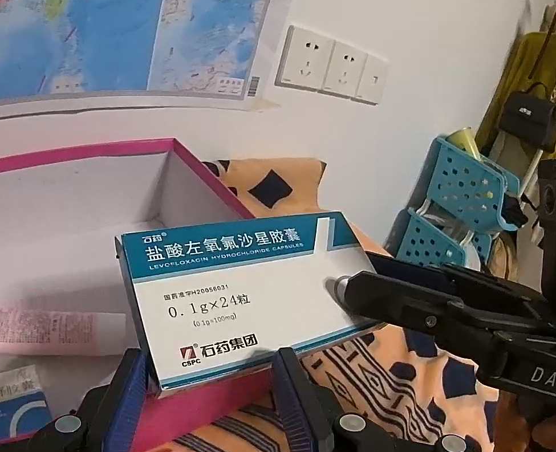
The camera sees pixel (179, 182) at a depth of 348 mm.
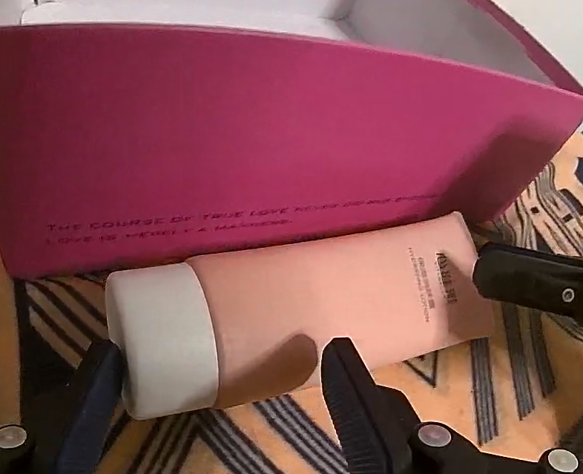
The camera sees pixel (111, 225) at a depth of 148 mm.
